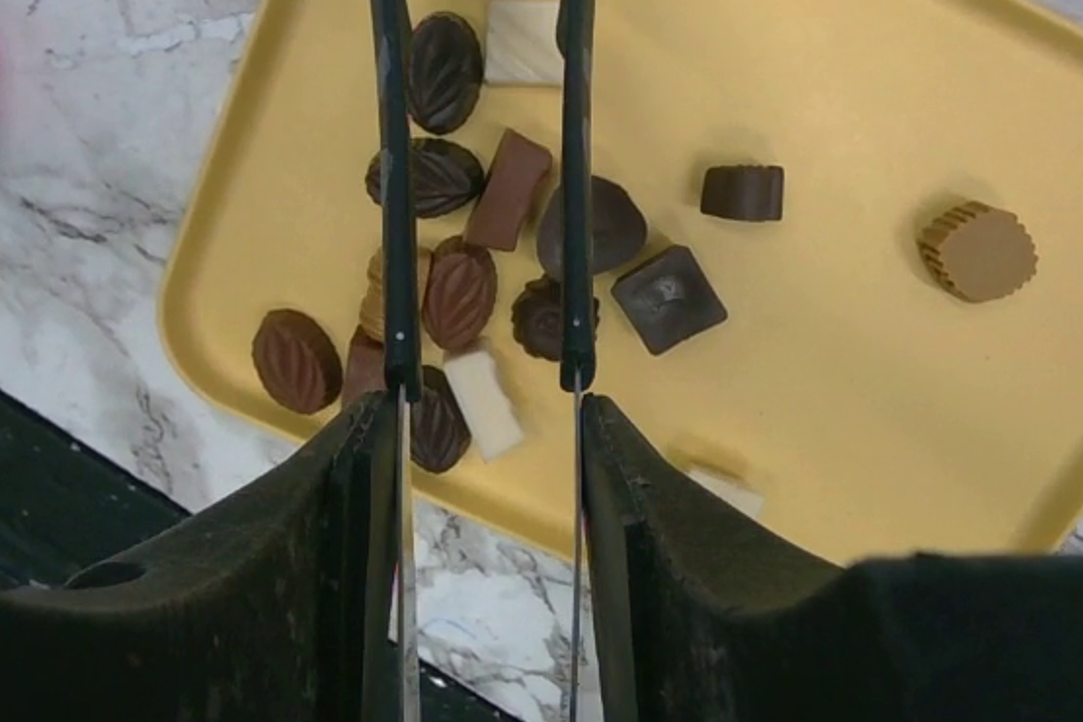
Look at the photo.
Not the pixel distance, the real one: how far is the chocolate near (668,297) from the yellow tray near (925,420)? 4 inches
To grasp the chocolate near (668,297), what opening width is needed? 1 inch
